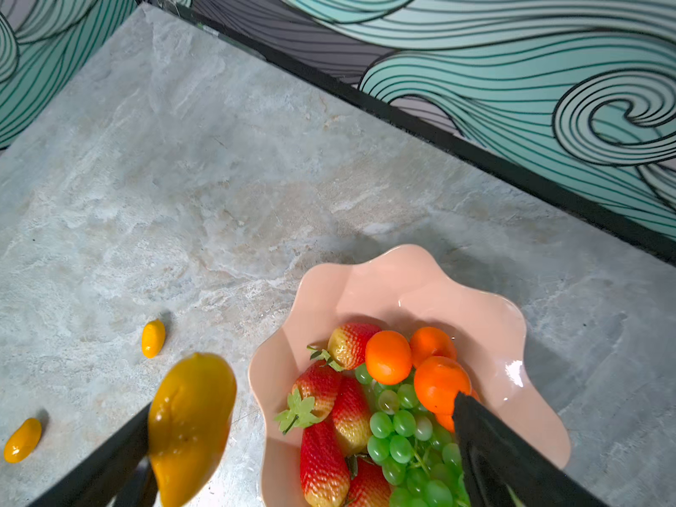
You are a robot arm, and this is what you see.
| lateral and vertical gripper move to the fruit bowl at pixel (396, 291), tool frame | right: 8.9 cm; down: 7.3 cm |
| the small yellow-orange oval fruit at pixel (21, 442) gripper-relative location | left: 30.4 cm; down: 21.6 cm; forward: 12.0 cm |
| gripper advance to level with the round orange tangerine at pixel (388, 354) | 11.8 cm |
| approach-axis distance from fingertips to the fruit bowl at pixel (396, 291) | 17.7 cm |
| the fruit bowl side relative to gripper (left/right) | right |
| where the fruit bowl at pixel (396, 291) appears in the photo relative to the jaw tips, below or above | above |
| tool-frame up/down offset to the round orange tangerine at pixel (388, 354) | down: 9.4 cm |
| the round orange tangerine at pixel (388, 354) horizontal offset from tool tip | right: 6.8 cm |
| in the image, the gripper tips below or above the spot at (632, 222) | below |
